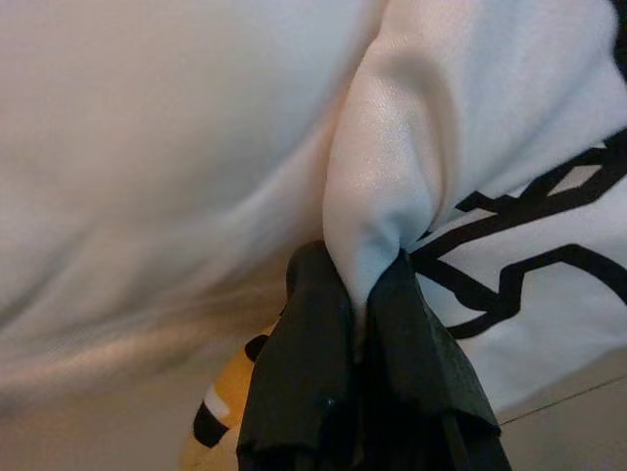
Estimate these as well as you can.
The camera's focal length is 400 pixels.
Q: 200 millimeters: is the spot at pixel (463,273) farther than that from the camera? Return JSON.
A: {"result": false}
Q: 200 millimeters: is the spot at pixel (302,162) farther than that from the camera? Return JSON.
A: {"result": false}
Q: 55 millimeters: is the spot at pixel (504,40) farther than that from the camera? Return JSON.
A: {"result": true}
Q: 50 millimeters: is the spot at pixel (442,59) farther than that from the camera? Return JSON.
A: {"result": true}
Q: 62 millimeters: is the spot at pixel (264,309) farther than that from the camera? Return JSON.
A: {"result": true}
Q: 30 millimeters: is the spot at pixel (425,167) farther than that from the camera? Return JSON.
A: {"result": true}
